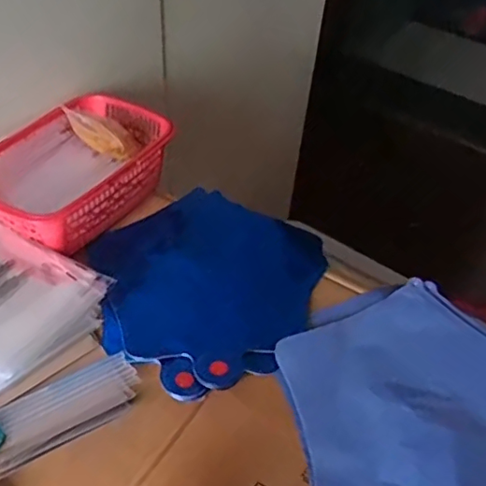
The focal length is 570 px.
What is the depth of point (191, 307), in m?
0.565
